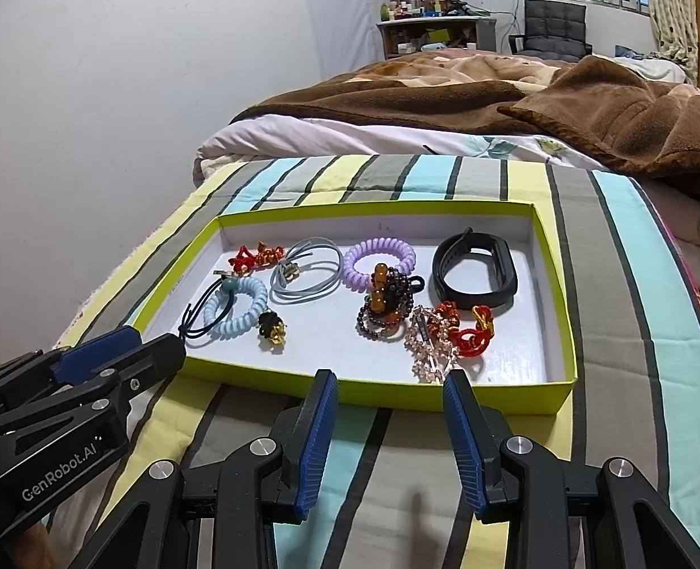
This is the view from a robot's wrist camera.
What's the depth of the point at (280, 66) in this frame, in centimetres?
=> 149.7 cm.
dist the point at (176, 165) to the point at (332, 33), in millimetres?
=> 1228 mm.
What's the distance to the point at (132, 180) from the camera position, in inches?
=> 43.5 in.
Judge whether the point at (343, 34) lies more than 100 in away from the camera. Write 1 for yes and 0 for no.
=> 0
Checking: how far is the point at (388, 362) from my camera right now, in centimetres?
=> 19.3 cm.
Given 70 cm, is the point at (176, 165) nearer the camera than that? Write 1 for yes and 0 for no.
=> 0
